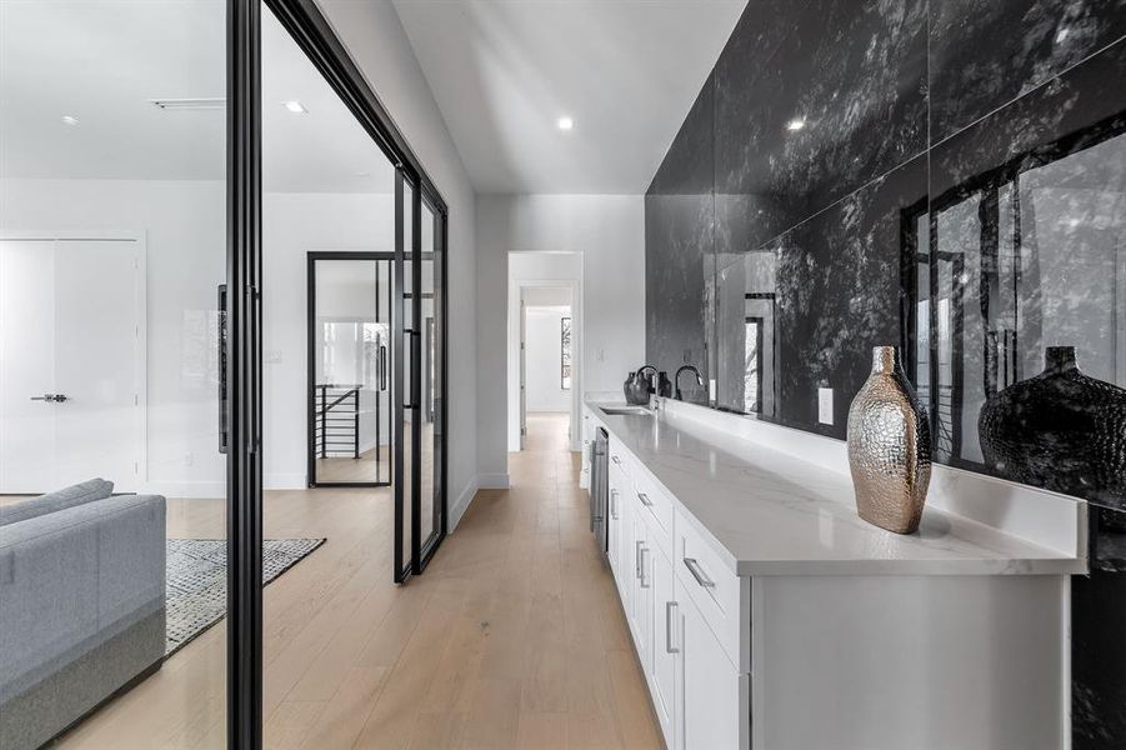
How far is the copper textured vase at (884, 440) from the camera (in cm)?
98.5
